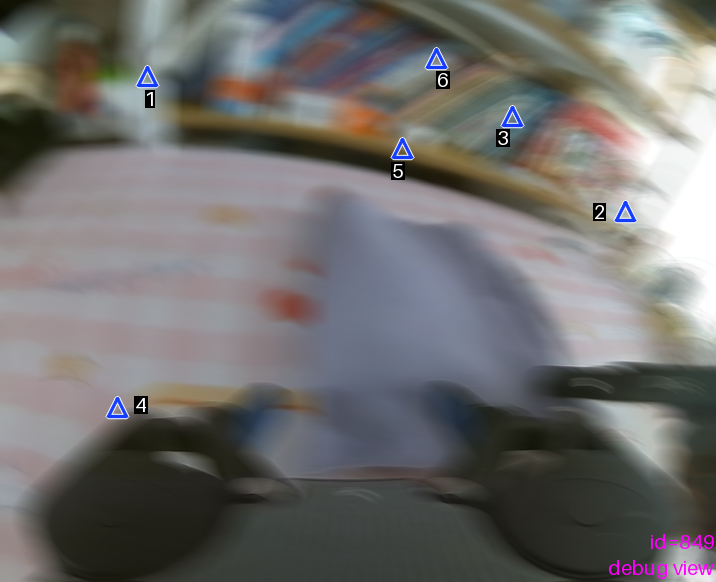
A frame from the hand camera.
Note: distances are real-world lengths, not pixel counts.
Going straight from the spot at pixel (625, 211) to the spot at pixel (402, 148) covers 0.56 meters.
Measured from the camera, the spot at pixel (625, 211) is 0.56 meters away.
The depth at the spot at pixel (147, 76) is 0.28 meters.
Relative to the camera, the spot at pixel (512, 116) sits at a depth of 0.46 meters.
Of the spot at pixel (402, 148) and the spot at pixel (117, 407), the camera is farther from the spot at pixel (402, 148).
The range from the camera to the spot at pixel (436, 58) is 0.38 meters.
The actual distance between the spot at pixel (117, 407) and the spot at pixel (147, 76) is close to 0.40 meters.
